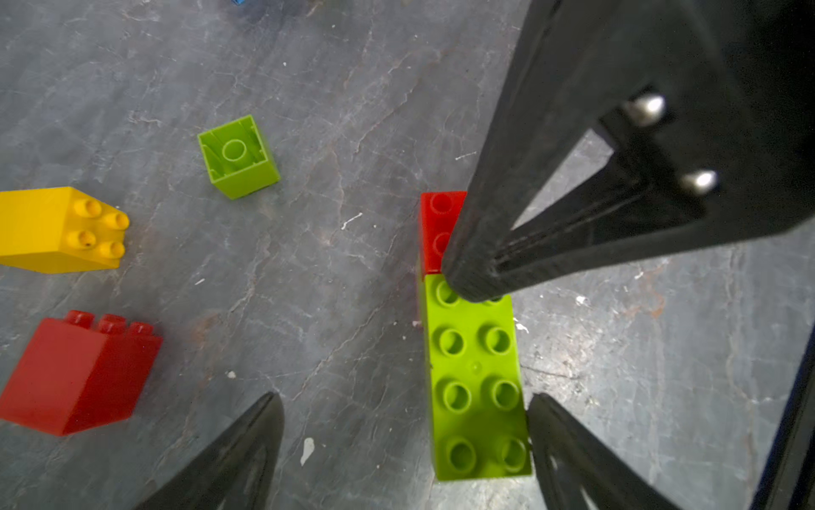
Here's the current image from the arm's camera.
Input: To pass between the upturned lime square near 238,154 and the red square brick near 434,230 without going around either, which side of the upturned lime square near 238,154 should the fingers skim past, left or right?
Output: right
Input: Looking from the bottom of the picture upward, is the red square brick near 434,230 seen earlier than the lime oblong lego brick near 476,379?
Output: no
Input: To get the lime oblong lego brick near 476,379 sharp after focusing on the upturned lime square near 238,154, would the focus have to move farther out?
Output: no
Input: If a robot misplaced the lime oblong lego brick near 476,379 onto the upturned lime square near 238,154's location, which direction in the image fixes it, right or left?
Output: right
